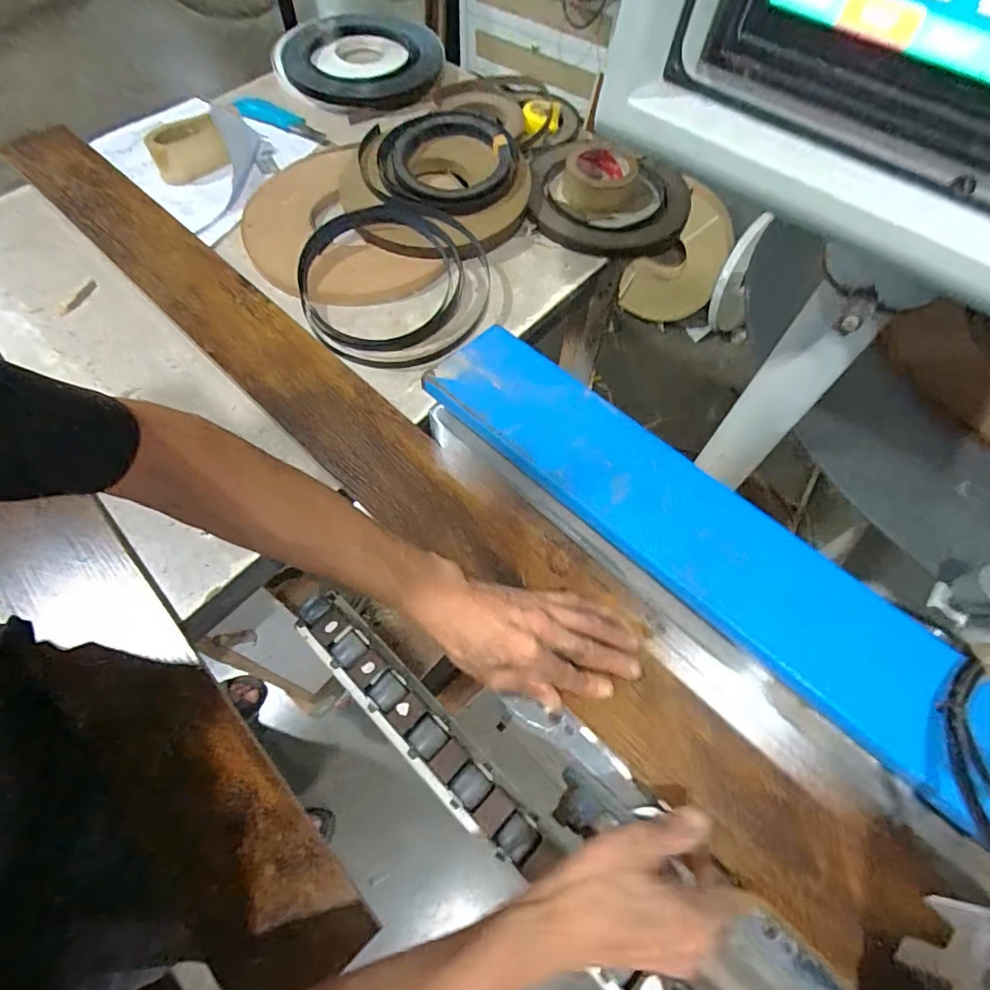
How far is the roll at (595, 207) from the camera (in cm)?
77.2
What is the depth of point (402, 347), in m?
0.638
